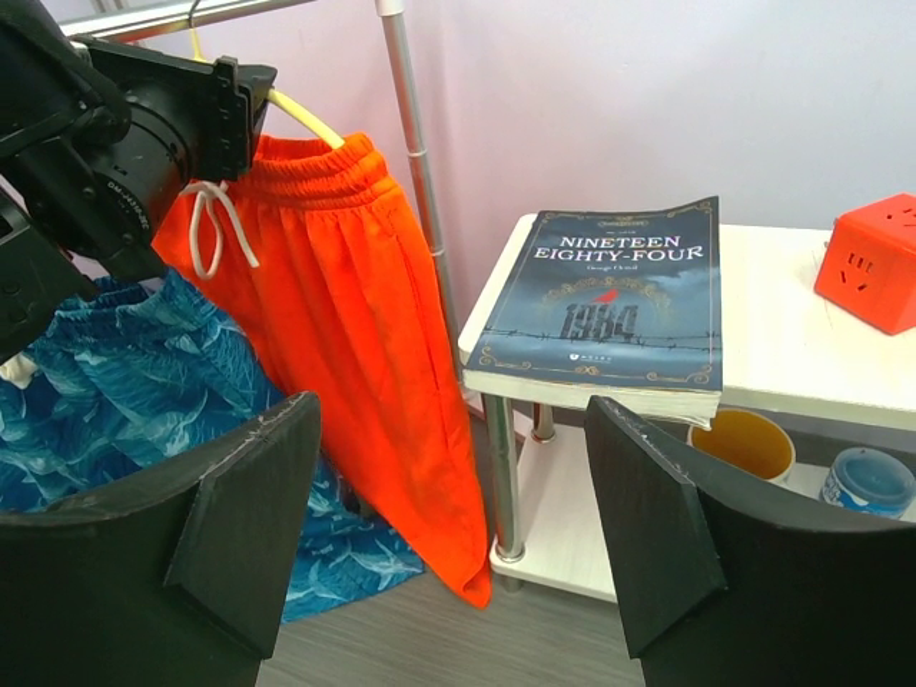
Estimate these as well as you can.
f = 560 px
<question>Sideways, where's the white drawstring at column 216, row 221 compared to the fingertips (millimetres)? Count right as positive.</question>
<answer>-191</answer>
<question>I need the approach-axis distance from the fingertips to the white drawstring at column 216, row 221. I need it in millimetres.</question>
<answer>275</answer>
